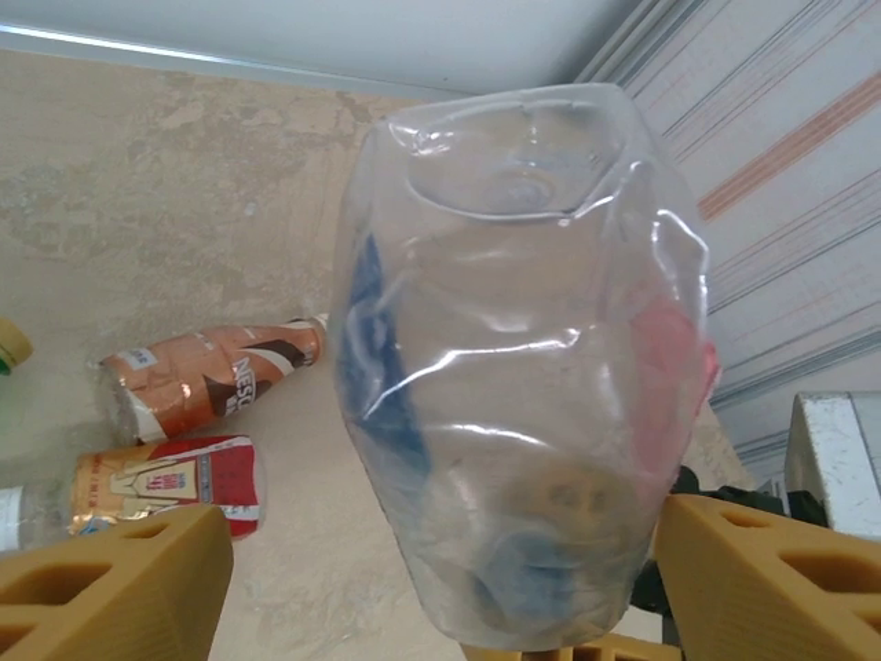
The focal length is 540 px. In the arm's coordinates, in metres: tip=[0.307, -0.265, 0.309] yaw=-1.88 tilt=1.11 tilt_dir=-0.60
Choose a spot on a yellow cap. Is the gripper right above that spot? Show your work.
Yellow cap: pixel (19, 351)
Spot straight below the gripper: (189, 626)
Error right in the image ≈ -0.127 m
Error up in the image ≈ 0.127 m
Image right, in the arm's axes = (cos(yaw), sin(yaw)) = (cos(-1.88), sin(-1.88)) = (-0.304, -0.953)
Image up, in the arm's axes = (-sin(yaw), cos(yaw)) = (0.953, -0.304)
Move = error right × image right + error up × image up = -0.127 × (-0.304, -0.953) + 0.127 × (0.953, -0.304) = (0.160, 0.082) m
New position = tip + move = (0.307, -0.265) + (0.160, 0.082) = (0.467, -0.183) m
Length of the move = √(0.160² + 0.082²) = 0.180 m
Lined up (within 0.02 m)? 0.180 ≥ 0.02, so no
